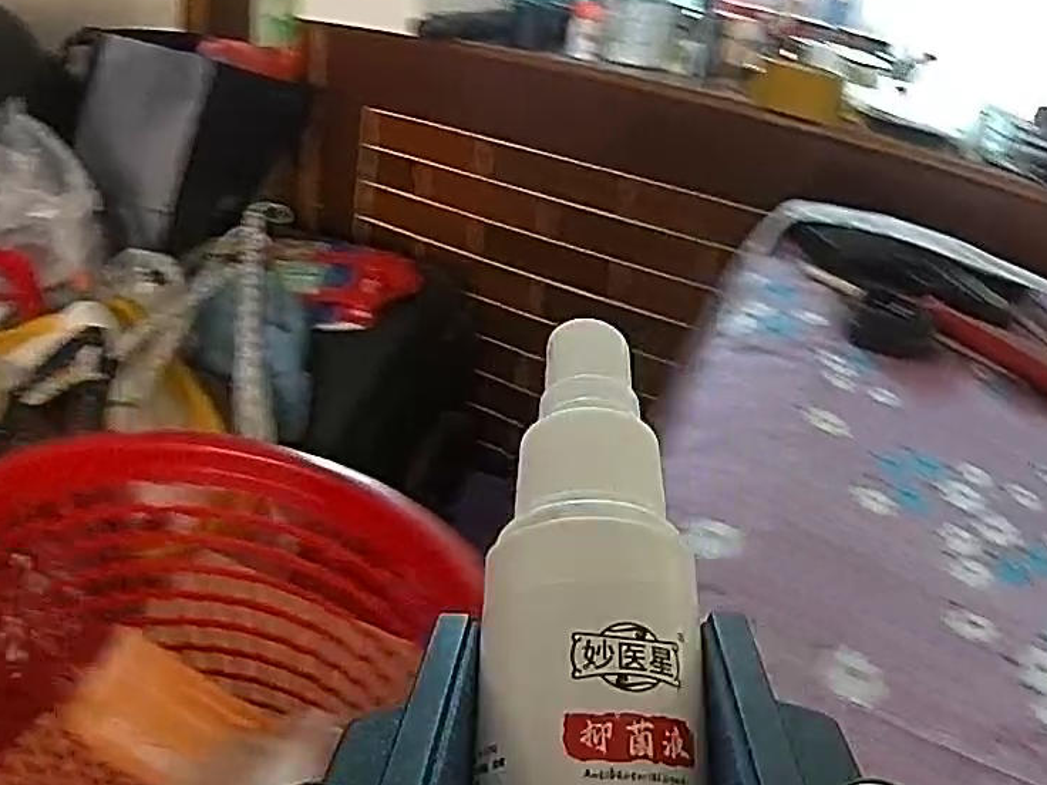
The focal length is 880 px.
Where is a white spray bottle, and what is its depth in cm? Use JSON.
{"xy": [592, 691], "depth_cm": 9.9}
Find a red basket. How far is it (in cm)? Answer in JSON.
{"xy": [30, 677], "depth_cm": 25.3}
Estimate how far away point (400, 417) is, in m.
1.00
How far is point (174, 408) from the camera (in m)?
0.72
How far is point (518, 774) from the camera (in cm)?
9.7
